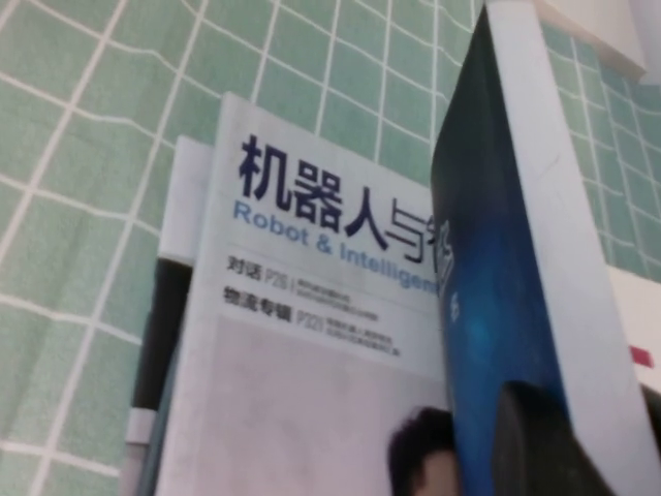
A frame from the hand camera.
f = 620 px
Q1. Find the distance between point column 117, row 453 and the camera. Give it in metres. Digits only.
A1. 0.226

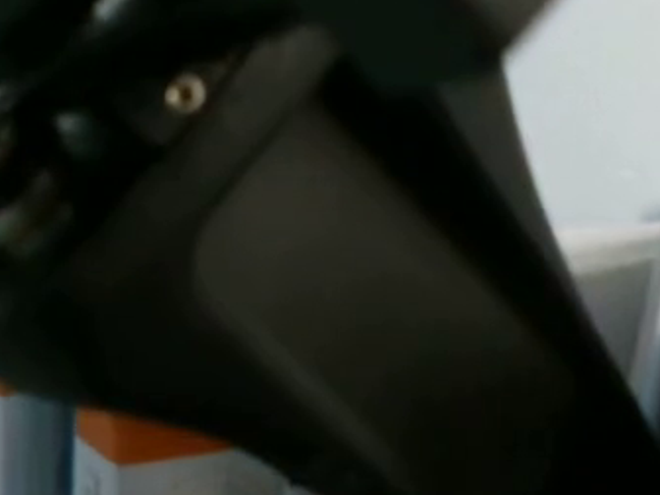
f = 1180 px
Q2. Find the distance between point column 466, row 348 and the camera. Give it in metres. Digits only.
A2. 0.116

